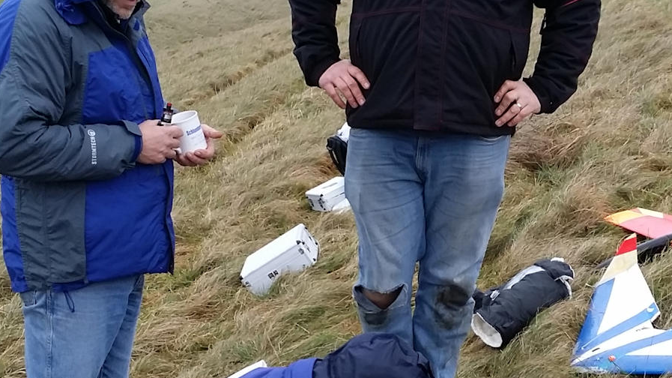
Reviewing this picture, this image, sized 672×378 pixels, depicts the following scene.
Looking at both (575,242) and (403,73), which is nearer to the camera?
(403,73)

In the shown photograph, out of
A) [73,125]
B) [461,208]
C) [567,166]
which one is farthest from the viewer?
[567,166]

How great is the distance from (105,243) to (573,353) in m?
2.20

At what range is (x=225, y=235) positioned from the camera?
668 centimetres

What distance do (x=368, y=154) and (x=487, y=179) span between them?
0.45 m

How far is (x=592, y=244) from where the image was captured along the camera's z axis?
490 centimetres

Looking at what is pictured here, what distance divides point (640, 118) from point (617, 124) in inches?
12.6

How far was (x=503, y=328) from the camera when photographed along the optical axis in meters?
4.02

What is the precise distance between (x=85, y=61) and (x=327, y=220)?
3.97 metres

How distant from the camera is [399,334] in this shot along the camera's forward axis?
329 centimetres

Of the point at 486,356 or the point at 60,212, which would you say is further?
the point at 486,356

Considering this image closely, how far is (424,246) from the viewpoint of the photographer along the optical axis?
3241 mm

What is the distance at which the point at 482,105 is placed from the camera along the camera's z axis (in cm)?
289

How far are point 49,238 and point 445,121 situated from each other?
52.4 inches

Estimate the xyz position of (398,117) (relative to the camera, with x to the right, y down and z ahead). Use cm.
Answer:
(23, -25, 291)

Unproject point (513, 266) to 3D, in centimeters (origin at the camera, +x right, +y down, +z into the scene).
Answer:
(110, 48, 490)

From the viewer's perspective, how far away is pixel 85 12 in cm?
254

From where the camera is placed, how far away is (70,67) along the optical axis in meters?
2.55

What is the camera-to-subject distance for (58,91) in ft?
8.28

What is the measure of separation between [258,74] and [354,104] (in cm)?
1185

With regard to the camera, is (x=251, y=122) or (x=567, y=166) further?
(x=251, y=122)

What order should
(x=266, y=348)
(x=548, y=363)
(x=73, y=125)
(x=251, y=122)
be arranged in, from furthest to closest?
(x=251, y=122) > (x=266, y=348) > (x=548, y=363) > (x=73, y=125)

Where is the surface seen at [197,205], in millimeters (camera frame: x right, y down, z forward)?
(-1234, 165, 7677)
